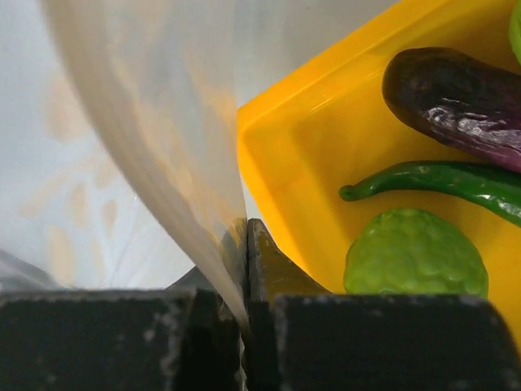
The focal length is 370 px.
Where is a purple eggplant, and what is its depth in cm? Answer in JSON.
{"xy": [477, 107], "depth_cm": 17.3}
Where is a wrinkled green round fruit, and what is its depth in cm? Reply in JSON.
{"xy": [413, 256], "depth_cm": 18.0}
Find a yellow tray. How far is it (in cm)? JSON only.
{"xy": [321, 133], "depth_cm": 24.7}
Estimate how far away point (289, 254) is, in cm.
20.7
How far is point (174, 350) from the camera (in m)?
0.031
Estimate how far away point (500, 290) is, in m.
0.217
